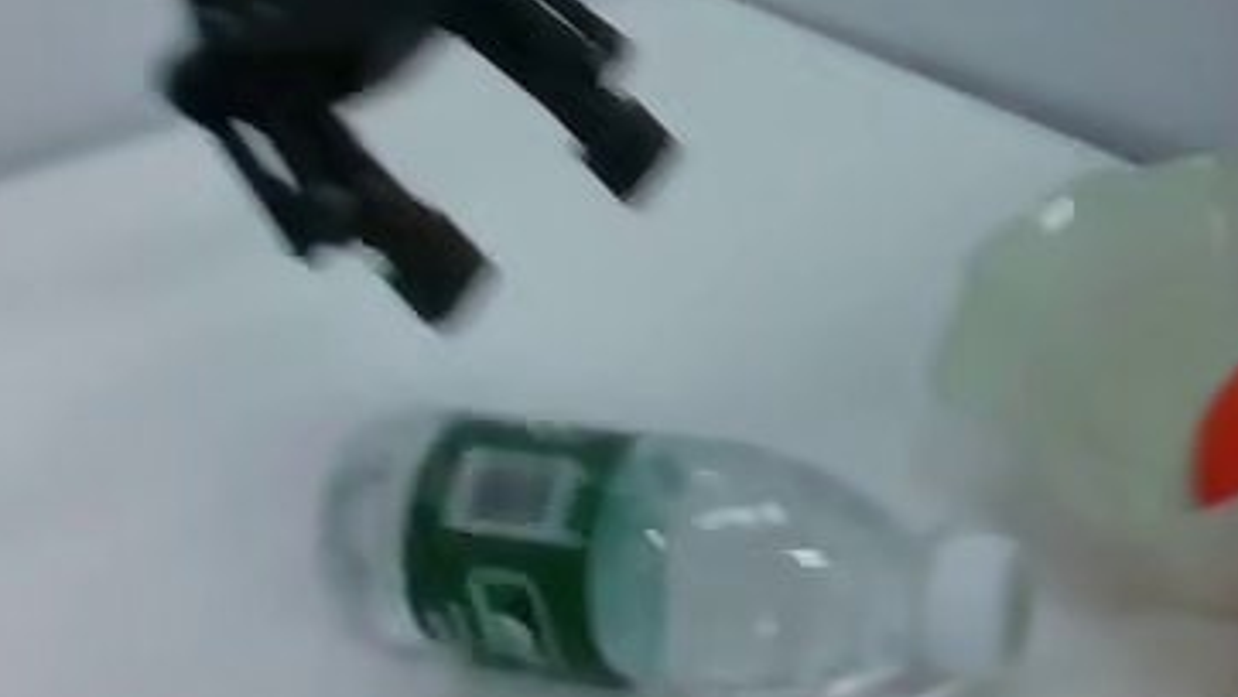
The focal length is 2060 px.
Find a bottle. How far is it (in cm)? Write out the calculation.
Position in the image: (610, 558)
Edge pixels: (328, 532), (1029, 602)
Size in pixels = √((1029 - 328)² + (602 - 532)²) = 704 px
Actual size ≈ 18.2 cm
Depth = focal length × actual size / size in pixels = 2060 × 18.2 / 704 = 53.3 cm
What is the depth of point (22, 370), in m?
0.734
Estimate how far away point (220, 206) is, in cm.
85.2
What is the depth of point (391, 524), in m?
0.521
